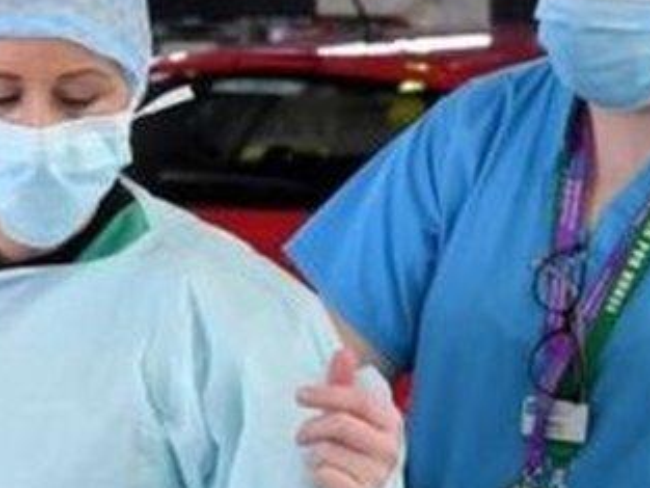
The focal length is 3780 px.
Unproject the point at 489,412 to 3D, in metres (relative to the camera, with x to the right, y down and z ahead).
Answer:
(0.17, 0.17, 3.87)

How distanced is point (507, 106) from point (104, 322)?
2.92 feet

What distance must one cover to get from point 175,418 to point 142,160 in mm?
7725

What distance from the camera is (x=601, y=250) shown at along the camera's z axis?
3.83 m

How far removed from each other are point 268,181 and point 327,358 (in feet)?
23.8

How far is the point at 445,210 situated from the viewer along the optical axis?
3.99 metres

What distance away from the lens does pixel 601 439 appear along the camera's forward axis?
149 inches

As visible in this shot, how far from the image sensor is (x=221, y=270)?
10.9 feet

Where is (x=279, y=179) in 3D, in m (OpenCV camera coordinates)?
(-0.13, -0.18, 10.49)

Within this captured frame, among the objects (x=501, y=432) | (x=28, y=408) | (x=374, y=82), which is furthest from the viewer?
(x=374, y=82)

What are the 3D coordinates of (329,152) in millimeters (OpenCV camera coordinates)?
(12, -254, 10510)

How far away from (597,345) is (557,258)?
112 mm

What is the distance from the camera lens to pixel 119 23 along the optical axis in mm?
3337

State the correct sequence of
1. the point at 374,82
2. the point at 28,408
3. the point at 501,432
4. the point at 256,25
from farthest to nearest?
the point at 256,25
the point at 374,82
the point at 501,432
the point at 28,408

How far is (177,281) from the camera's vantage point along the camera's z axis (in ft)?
10.8

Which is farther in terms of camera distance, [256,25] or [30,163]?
[256,25]

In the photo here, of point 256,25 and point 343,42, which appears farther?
point 256,25

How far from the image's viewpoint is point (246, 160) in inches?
417

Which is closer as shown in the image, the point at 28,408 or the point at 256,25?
the point at 28,408

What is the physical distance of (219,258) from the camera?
10.9 ft

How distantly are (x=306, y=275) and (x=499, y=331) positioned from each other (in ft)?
1.03

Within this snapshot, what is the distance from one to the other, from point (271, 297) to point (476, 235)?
648 mm

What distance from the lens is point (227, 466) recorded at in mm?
3230
